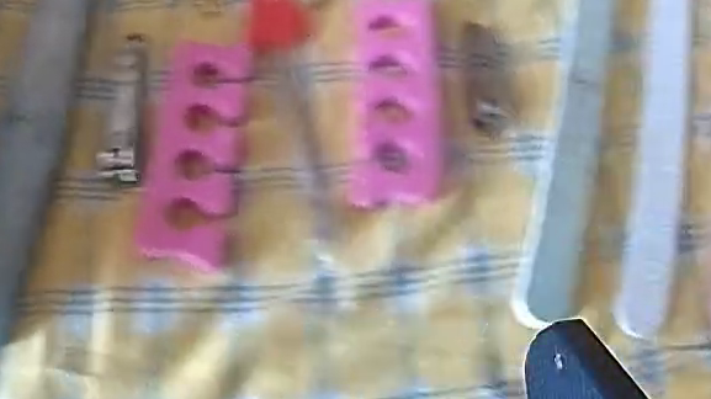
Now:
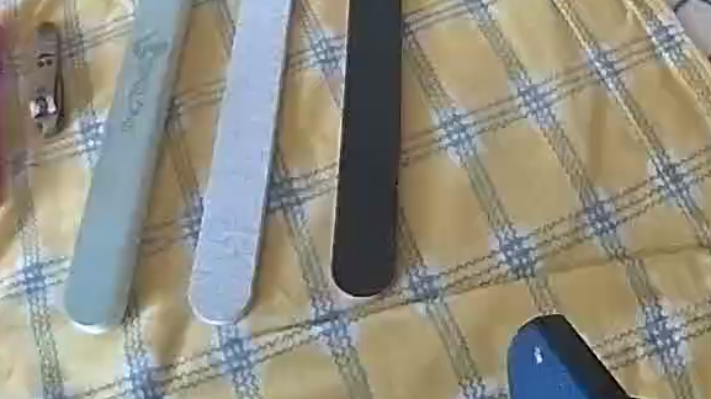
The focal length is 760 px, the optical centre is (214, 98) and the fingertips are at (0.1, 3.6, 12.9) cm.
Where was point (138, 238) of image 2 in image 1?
[581, 251]
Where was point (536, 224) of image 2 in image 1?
out of view
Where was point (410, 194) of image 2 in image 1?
out of view
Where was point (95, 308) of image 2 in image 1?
[554, 308]
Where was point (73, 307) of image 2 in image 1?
[534, 303]
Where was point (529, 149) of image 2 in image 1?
out of view
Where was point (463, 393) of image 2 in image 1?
out of view
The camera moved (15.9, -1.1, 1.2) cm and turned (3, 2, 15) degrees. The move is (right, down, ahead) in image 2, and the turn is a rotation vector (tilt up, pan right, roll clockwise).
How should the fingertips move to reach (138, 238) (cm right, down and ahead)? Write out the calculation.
Match in image 1: (581, 251)
Lens distortion: too large to triangulate
Depth: about 23.9 cm
Right of the camera = (x - centre x) * depth / focal length = (138 - 214) * 23.9 / 760 = -2.4 cm
Down from the camera = (y - centre y) * depth / focal length = (238 - 98) * 23.9 / 760 = 4.4 cm
From the fingertips = (right, down, depth) - fingertips = (-2.4, 4.4, 23.9) - (0.1, 3.6, 12.9) = (-2.5, 0.8, 11.0) cm
Between the fingers? no
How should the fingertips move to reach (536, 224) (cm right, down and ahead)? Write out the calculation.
Match in image 1: out of view, so can't triangulate
Depth: about 21.1 cm
Right of the camera: about 9.7 cm
Down from the camera: about 3.8 cm
From the fingertips = (right, down, depth) - fingertips = (9.7, 3.8, 21.1) - (0.1, 3.6, 12.9) = (9.6, 0.2, 8.2) cm
Between the fingers? no
